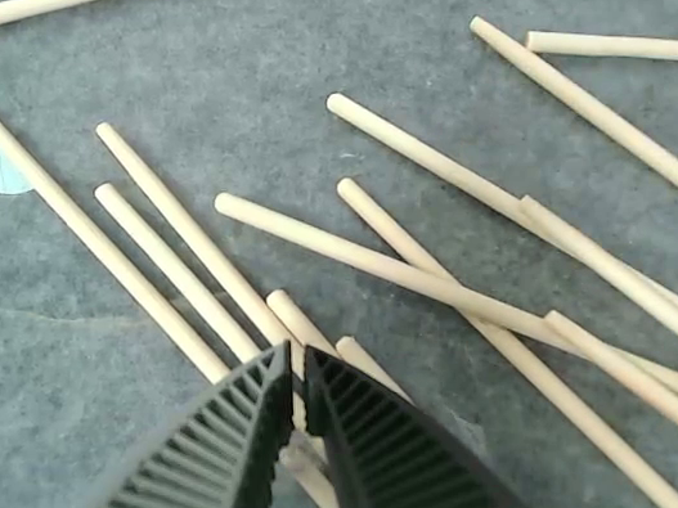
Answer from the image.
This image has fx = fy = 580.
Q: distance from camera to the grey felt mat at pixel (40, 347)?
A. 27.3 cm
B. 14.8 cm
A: B
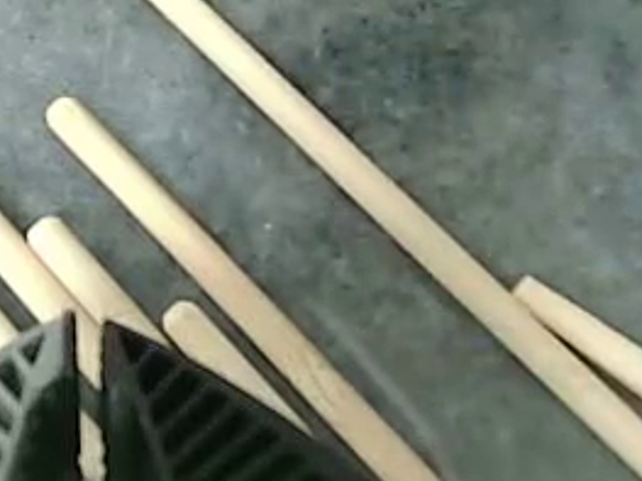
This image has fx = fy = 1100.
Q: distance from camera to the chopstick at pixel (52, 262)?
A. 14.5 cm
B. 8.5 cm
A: A
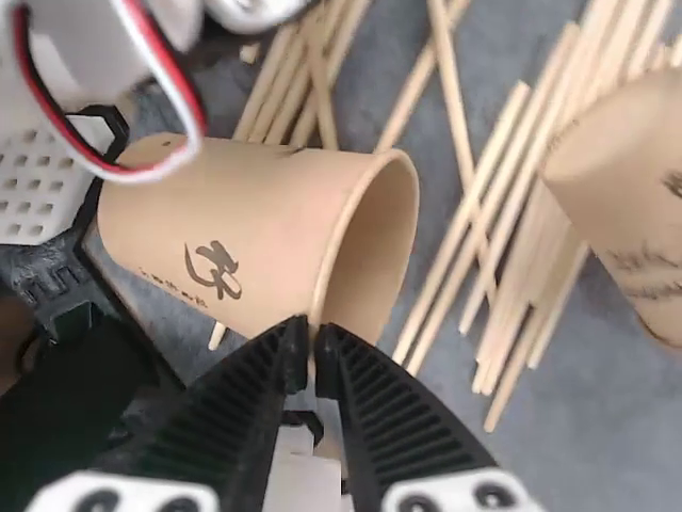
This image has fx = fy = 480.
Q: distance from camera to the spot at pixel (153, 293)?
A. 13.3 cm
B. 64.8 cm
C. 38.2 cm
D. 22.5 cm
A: D
